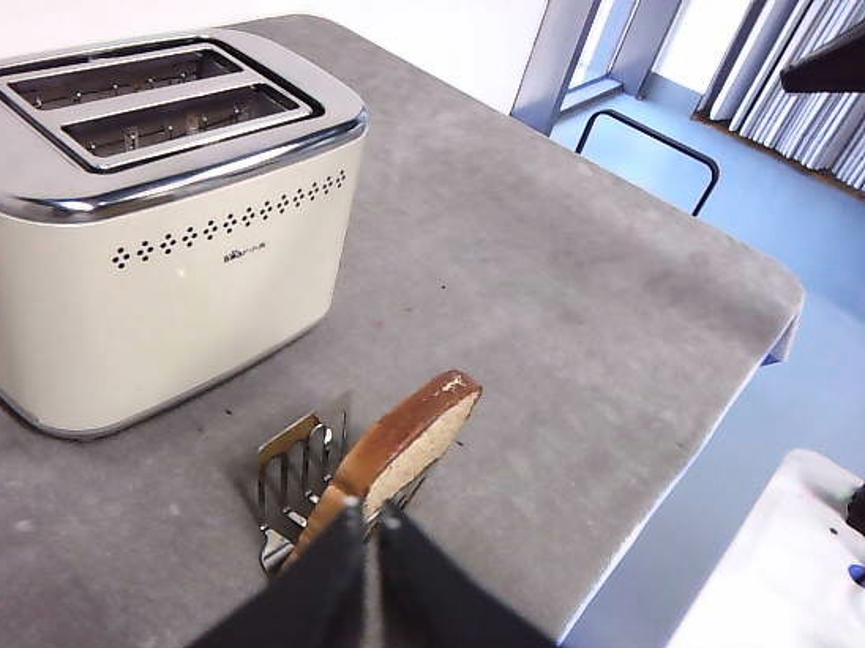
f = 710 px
To reach the bread, the hand has to go right.
Measured along the approach axis, the fingertips are short of the toaster by 10.0 inches.
To be in line with the toaster, the fingertips should slide 4.7 inches left.
The approach-axis offset between the TCP and the bread is 7.2 inches.
